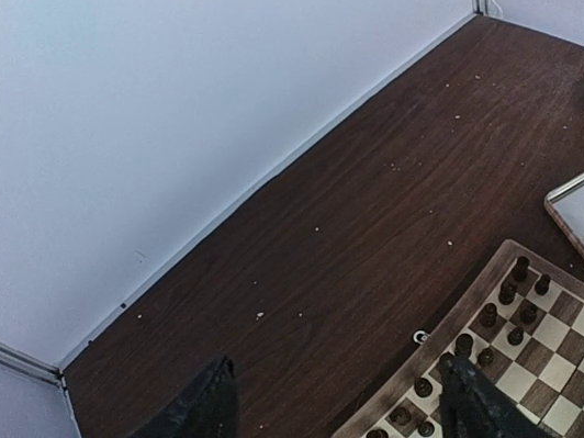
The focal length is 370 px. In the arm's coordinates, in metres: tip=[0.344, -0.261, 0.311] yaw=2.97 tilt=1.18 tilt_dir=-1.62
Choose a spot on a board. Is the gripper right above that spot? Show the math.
Board: at (575, 377)
Going straight down, the gripper lands at: (425, 432)
Gap right in the picture ≈ 0.152 m
Gap up in the picture ≈ 0.024 m
Picture right, in the arm's axes = (cos(yaw), sin(yaw)) = (cos(2.97), sin(2.97)) = (-0.985, 0.171)
Picture up, in the arm's axes = (-sin(yaw), cos(yaw)) = (-0.171, -0.985)
Move = gap right × picture right + gap up × picture up = 0.152 × (-0.985, 0.171) + 0.024 × (-0.171, -0.985) = (-0.154, 0.002) m
Goal = tip + move = (0.344, -0.261) + (-0.154, 0.002) = (0.190, -0.259) m
Length of the move = √((-0.154)² + 0.002²) = 0.154 m
Lined up (within 0.02 m)? 0.154 ≥ 0.02, so no
